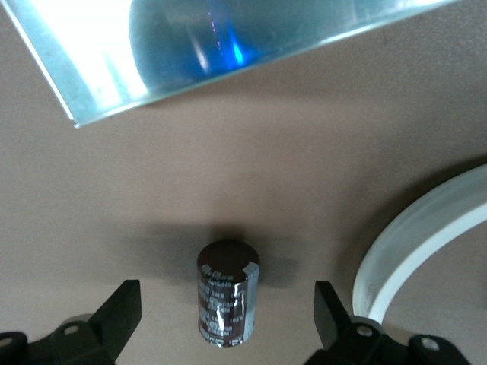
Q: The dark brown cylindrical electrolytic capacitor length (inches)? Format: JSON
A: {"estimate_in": 2}
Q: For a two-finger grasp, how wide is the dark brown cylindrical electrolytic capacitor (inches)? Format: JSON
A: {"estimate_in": 1}
